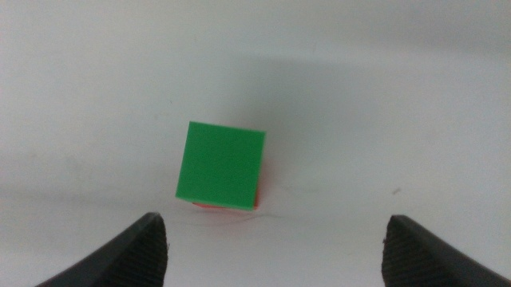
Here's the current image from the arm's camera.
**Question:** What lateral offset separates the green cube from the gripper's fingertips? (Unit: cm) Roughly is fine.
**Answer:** 3 cm to the left.

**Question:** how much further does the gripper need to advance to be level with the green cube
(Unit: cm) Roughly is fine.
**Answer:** About 12 cm.

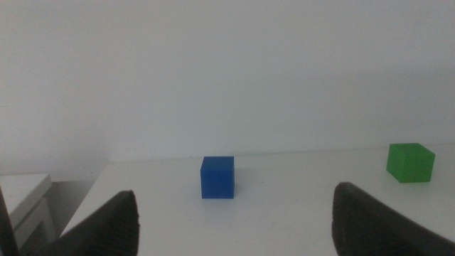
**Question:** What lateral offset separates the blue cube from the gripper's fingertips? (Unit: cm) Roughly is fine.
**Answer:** 2 cm to the left.

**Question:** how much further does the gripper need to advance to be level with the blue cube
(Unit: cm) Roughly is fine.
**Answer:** About 34 cm.

